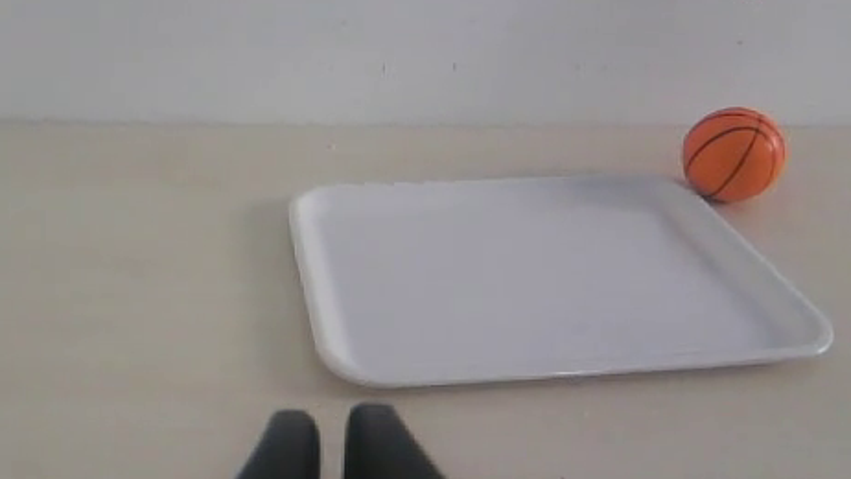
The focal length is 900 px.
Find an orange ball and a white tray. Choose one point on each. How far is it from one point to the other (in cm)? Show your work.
Orange ball: pixel (734, 151), depth ≈ 56.3 cm
White tray: pixel (595, 275), depth ≈ 50.6 cm
Difference in the image plane ≈ 12.6 cm
Depth difference = 56.3 - 50.6 = 5.7 cm
Straight-line distance = √(difference in the image plane² + depth difference²) = √(12.6² + 5.7²) = 13.8 cm
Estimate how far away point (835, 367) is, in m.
0.444
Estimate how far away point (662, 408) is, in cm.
41.4
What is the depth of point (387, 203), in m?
0.571
